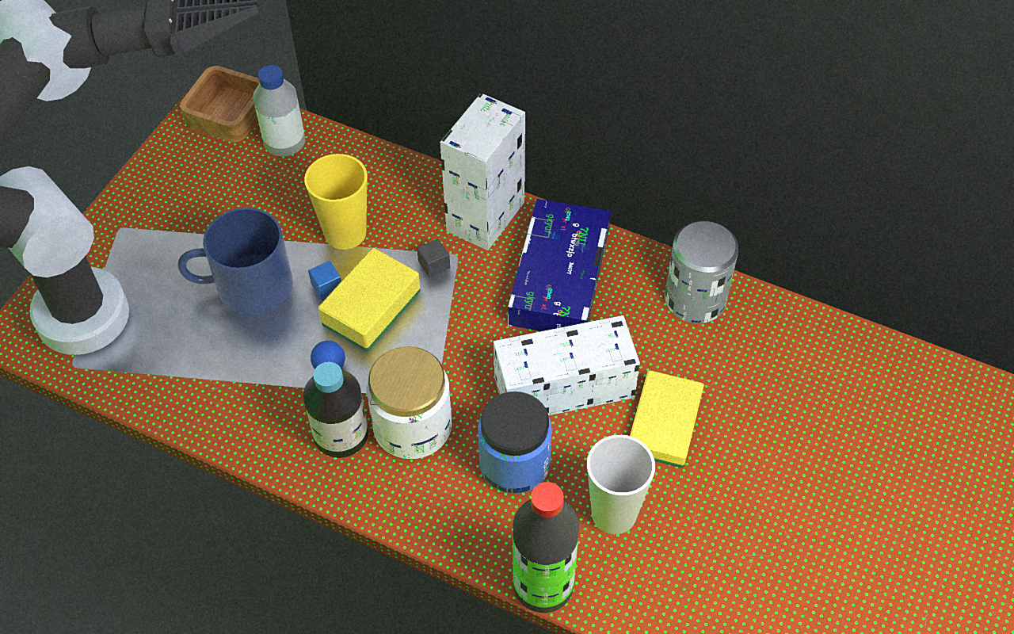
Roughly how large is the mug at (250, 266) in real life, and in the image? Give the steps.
True size ≈ 12.2 cm
Edge pixels: (208, 228), (285, 298)
Apparent size = √((285 − 208)² + (298 − 228)²) = 104 px
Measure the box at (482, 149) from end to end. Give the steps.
True size ≈ 19.1 cm
Edge pixels: (482, 93), (482, 247)
Apparent size = 247 − 93 = 154 px
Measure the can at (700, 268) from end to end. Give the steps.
True size ≈ 12.3 cm
Edge pixels: (690, 321), (710, 222)
Apparent size = √((710 − 690)² + (321 − 222)²) = 101 px
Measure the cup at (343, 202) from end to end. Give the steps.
True size ≈ 11.5 cm
Edge pixels: (328, 155), (358, 244)
Apparent size = √((358 − 328)² + (244 − 155)²) = 94 px
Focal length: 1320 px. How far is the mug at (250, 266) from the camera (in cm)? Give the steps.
Depth = focal length × true size ÷ apparent size = 1320 × 12.2 ÷ 104 = 154.8 cm
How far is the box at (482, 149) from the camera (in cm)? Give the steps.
Depth = focal length × true size ÷ apparent size = 1320 × 19.1 ÷ 154 = 163.7 cm
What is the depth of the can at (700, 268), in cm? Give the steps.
Depth = focal length × true size ÷ apparent size = 1320 × 12.3 ÷ 101 = 160.8 cm
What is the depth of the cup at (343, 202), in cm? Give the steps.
Depth = focal length × true size ÷ apparent size = 1320 × 11.5 ÷ 94 = 161.5 cm
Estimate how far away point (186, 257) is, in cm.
153.2
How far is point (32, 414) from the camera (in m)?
2.45
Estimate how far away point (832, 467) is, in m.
1.46
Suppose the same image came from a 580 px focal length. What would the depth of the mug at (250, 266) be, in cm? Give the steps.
Depth = focal length × true size ÷ apparent size = 580 × 12.2 ÷ 104 = 68.0 cm
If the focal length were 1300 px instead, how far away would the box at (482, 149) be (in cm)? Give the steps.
Depth = focal length × true size ÷ apparent size = 1300 × 19.1 ÷ 154 = 161.2 cm
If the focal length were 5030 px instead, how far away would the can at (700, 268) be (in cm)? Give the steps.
Depth = focal length × true size ÷ apparent size = 5030 × 12.3 ÷ 101 = 612.6 cm
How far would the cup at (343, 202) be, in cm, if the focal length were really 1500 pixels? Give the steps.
Depth = focal length × true size ÷ apparent size = 1500 × 11.5 ÷ 94 = 183.5 cm
